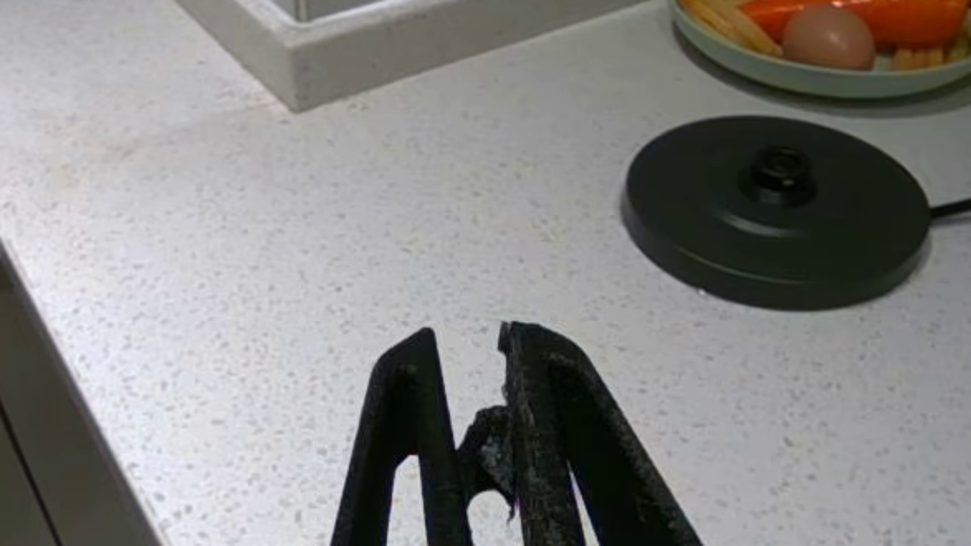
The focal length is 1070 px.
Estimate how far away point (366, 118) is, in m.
0.60
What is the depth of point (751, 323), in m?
0.47
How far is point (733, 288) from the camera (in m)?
0.48
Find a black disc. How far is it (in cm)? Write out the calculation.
Position in the image: (778, 210)
Opposite edges: (625, 188), (925, 238)
Apparent span = sqrt((925 - 625)^2 + (238 - 188)^2) = 304 px
Physical span ≈ 14.0 cm
Distance = focal length * physical span / apparent span = 1070 * 14.0 / 304 = 49.3 cm
